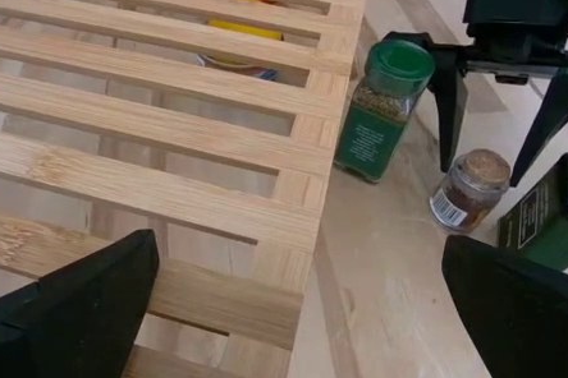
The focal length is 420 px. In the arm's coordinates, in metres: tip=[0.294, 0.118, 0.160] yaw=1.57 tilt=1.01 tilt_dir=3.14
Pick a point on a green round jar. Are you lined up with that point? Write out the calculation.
Green round jar: at (383, 118)
Spot straight below the gripper: (289, 261)
Error right in the image ≈ 0.082 m
Error up in the image ≈ 0.163 m
Image right, in the arm's axes = (cos(yaw), sin(yaw)) = (cos(1.57), sin(1.57)) = (0.001, 1.000)
Image up, in the arm's axes = (-sin(yaw), cos(yaw)) = (-1.000, 0.001)
Move = error right × image right + error up × image up = 0.082 × (0.001, 1.000) + 0.163 × (-1.000, 0.001) = (-0.163, 0.082) m
New position = tip + move = (0.294, 0.118) + (-0.163, 0.082) = (0.131, 0.200) m
Distance to move = √((-0.163)² + 0.082²) = 0.182 m
Lined up (within 0.02 m)? 0.182 ≥ 0.02, so no
